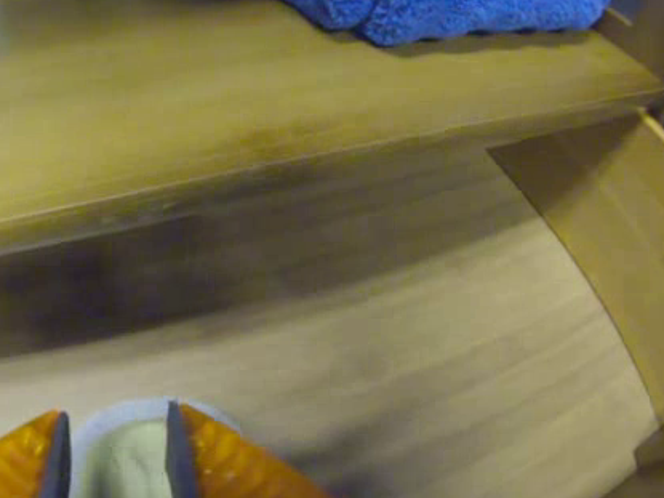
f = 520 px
Q1. 54mm — is the worktop located at (48, 108) closer than that to the camera? (Y/N)
A1. N

Q2. Which is nearer to us in this shot, the spot at (253, 108) or the spot at (239, 375)?
A2. spot at (253, 108)

Q3. Looking at this photo, is the spot at (380, 66) farther from the camera than the spot at (80, 140)? (Y/N)
A3. Y

Q4. Where along the depth axis is the spot at (440, 135), counting from the camera? Answer in mm. No need to be exact.
A4. 155

Q5. How far is the spot at (277, 183) from where the picture was taken? Answer in mm. No need to be exact.
A5. 136

Q6. Length of the straight line joining the spot at (239, 375) and the worktop located at (48, 108)? Answer in mm. No need to be exact.
A6. 142

Q7. The spot at (205, 194) to the spot at (440, 135), how far? Answer in mm. No need to be exact.
A7. 75

